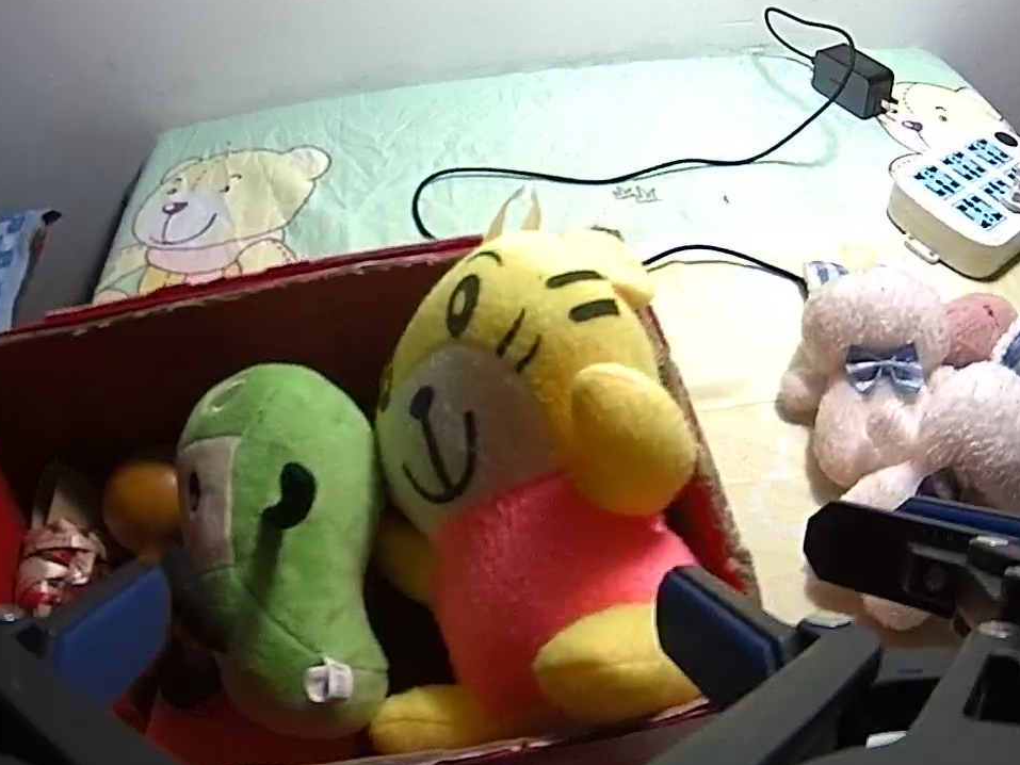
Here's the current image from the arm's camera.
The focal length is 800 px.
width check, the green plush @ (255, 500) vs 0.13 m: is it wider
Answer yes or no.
No

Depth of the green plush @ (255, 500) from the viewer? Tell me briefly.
The green plush @ (255, 500) has a depth from the camera of 0.249 m.

